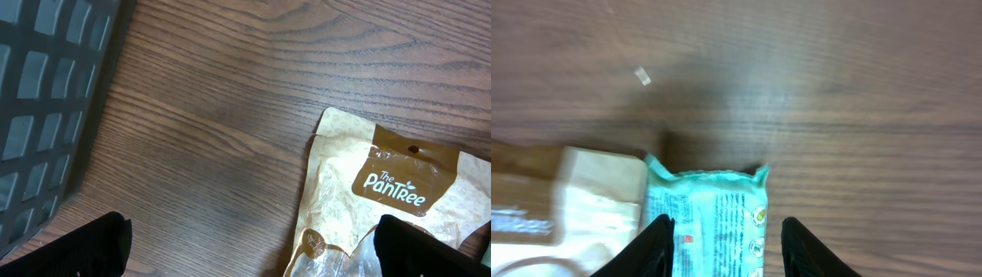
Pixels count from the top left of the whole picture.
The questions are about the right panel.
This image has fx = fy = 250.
Q1. Along the gripper's pointing direction, would the packet seen at x=709, y=219 lie beyond a 6 cm advance?
Options: No | Yes
A1. No

Q2. Is the packet seen at x=709, y=219 on the gripper's line, within 5 cm?
Options: No | Yes
A2. Yes

